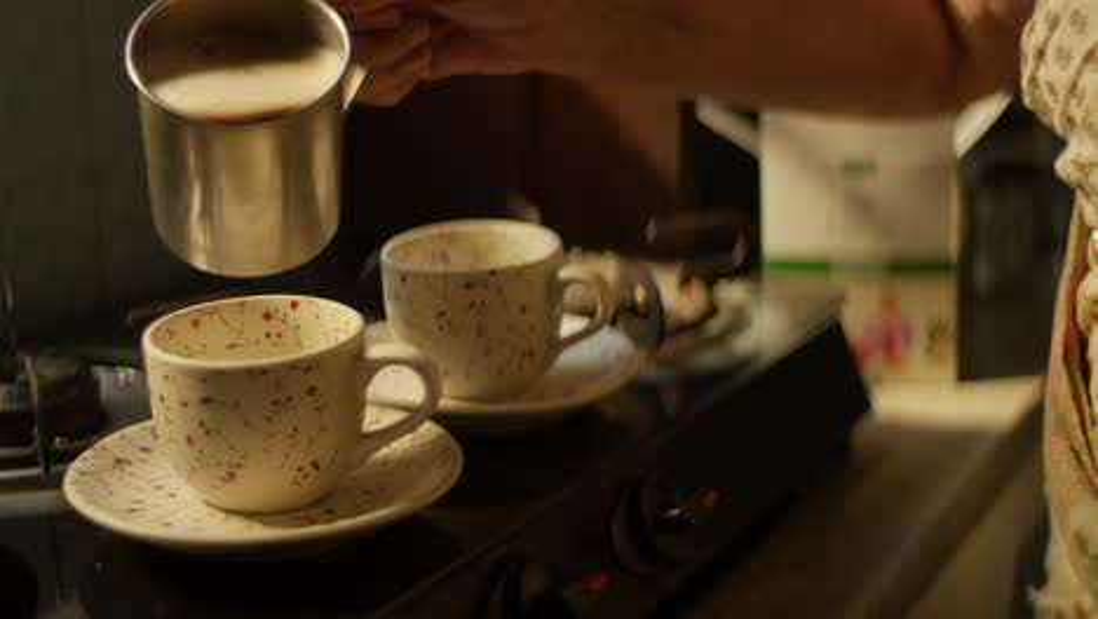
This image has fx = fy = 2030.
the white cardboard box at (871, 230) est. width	121 millimetres
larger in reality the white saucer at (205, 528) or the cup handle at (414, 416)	The white saucer
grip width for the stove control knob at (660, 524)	50 millimetres
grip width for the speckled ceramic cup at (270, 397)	77 millimetres
